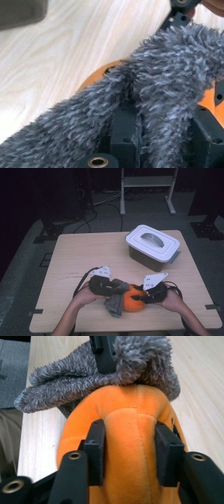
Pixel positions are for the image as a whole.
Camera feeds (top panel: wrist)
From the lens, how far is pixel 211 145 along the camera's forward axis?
0.071 metres

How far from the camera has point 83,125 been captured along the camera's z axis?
102 millimetres

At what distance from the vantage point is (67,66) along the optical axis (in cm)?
28.5

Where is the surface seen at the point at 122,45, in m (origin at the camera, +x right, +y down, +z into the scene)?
(0.014, -0.048, 0.324)

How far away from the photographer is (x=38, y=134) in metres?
0.108

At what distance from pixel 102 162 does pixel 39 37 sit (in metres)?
0.263

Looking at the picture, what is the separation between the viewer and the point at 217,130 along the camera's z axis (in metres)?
0.079

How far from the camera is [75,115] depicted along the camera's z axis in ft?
0.343

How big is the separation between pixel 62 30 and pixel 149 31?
117mm

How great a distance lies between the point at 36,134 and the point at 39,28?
23.6cm

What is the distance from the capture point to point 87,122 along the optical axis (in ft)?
0.336

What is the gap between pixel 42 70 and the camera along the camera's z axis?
27.6 centimetres

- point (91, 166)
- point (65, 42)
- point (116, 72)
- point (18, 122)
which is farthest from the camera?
point (65, 42)

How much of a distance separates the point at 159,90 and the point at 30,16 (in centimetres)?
26.2

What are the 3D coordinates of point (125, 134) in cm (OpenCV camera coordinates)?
(0.5, 1.6, 8.0)

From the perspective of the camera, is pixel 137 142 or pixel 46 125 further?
pixel 46 125

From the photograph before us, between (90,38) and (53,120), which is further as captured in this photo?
(90,38)

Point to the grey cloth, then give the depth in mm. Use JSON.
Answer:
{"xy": [166, 111], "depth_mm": 90}
